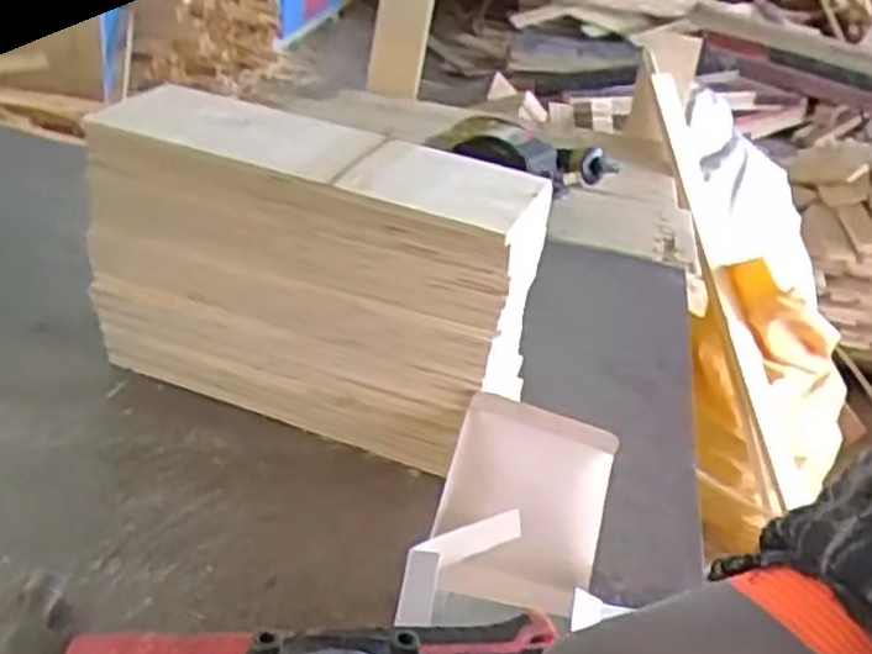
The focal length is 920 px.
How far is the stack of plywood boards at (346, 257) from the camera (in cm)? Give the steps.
Edge pixels: (87, 227), (520, 342)
Actual span ≈ 37.5 cm
Span in pixels = √((520 − 87)² + (342 − 227)²) = 448 px
Depth = focal length × actual span ÷ span in pixels = 920 × 37.5 ÷ 448 = 77.0 cm
